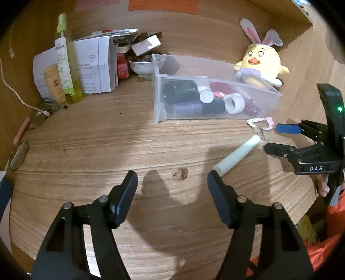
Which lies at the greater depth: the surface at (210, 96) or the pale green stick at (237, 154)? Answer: the surface at (210, 96)
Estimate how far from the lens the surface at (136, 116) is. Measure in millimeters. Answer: roughly 214 mm
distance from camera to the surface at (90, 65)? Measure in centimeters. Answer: roughly 20.9 cm
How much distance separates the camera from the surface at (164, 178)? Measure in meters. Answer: roughly 0.142 m
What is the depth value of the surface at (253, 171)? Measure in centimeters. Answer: roughly 15.4 cm
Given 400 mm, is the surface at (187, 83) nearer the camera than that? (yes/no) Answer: yes
